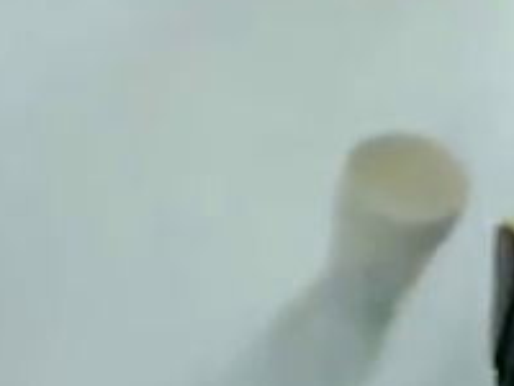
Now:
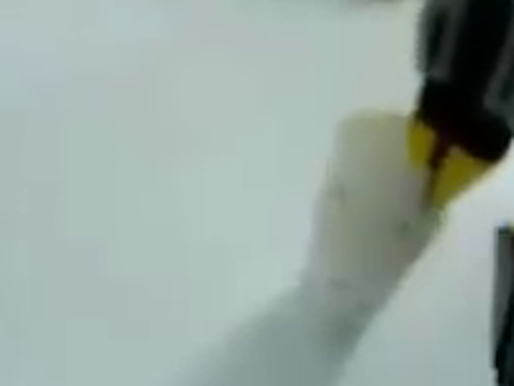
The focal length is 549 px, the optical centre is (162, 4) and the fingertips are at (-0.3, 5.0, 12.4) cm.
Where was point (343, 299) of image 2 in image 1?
[364, 281]
